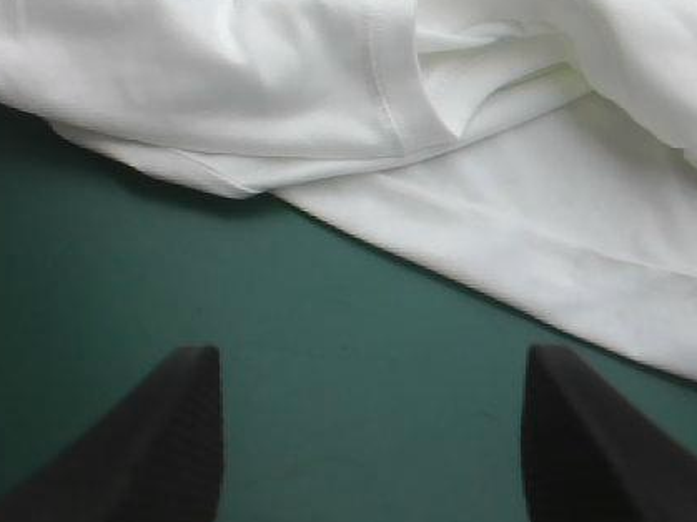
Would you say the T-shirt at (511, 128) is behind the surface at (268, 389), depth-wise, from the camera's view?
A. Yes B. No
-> A.
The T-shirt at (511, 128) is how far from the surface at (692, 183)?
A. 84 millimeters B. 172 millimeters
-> A.
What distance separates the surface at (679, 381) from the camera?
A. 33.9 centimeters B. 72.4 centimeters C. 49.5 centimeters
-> A.
